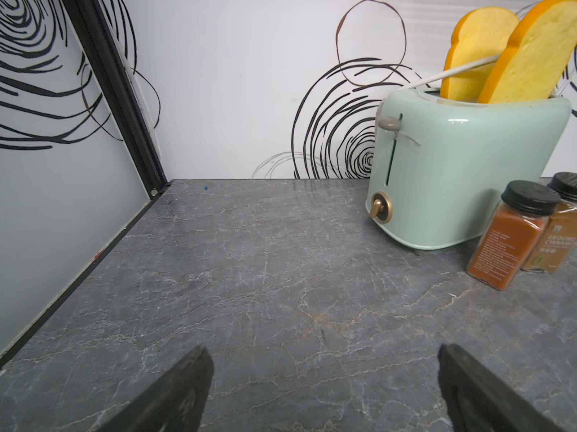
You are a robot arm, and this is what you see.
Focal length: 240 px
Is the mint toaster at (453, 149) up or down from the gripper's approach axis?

up

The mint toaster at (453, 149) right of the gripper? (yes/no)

Yes.

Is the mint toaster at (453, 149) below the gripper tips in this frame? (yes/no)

No.

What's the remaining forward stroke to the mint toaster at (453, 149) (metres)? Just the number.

0.168

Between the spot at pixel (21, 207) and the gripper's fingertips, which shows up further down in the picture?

The gripper's fingertips.

